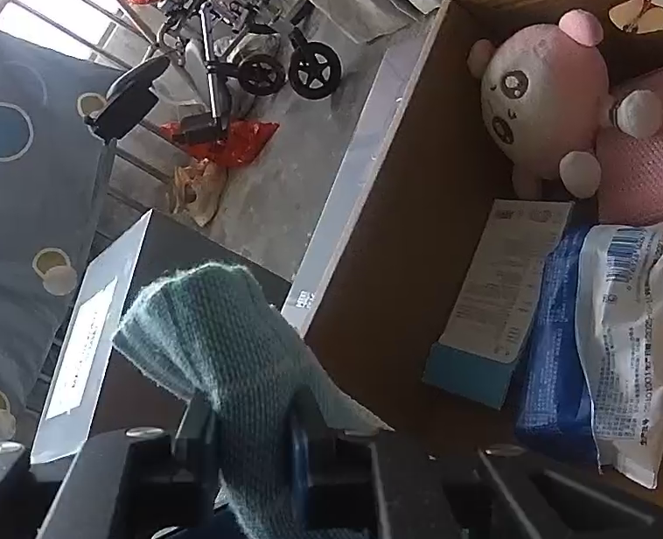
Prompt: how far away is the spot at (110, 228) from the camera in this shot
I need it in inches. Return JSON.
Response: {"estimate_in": 96.0}

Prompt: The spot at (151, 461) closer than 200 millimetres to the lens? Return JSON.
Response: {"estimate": true}

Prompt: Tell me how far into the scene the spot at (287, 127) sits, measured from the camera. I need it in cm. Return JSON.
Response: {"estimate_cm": 216.4}

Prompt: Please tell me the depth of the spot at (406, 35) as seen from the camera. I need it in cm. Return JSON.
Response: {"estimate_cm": 177.3}

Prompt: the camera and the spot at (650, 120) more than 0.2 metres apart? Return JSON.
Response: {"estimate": true}

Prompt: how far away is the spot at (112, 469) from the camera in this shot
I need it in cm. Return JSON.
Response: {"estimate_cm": 7.9}

